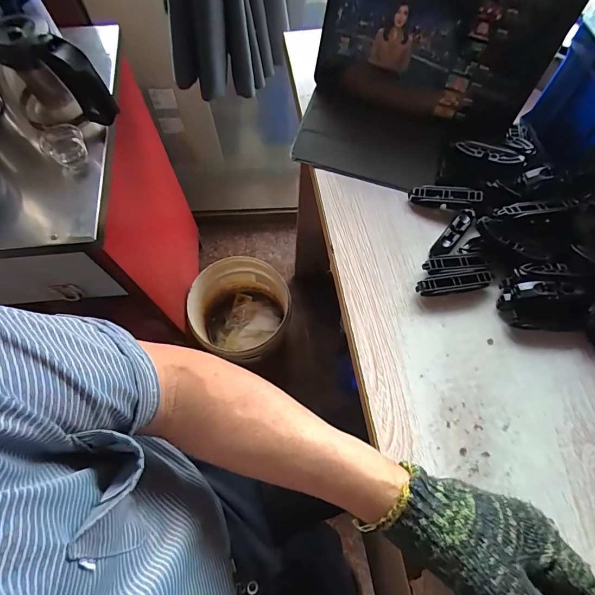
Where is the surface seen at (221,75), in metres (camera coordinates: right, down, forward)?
(-0.127, -0.370, 0.604)

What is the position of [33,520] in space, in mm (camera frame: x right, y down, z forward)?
(-137, 116, 188)

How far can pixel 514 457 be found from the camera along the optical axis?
33.3 centimetres

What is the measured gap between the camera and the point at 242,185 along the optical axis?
4.442ft

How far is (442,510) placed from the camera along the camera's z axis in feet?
0.801

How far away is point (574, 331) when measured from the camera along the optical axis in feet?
1.227

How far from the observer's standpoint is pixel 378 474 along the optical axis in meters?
0.266

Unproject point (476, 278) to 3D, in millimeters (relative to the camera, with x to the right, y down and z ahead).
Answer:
(187, -20, 379)

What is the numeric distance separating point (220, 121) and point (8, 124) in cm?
79.6

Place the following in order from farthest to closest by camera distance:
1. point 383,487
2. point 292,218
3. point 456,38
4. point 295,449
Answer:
point 292,218 > point 456,38 > point 295,449 > point 383,487

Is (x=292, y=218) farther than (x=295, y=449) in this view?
Yes

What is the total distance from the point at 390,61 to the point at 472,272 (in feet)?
0.897

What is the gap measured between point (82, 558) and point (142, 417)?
9.5 centimetres

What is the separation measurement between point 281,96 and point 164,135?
1.292ft

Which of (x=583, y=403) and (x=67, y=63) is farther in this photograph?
(x=67, y=63)

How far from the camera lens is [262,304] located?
1125 mm

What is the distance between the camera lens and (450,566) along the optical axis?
0.230m

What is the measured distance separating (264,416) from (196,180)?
1.225 metres

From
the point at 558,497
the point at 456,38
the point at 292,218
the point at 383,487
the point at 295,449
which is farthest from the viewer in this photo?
the point at 292,218

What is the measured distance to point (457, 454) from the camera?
13.11 inches

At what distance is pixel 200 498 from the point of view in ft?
1.220

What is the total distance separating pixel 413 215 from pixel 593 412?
268 millimetres

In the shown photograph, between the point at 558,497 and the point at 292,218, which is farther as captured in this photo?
the point at 292,218
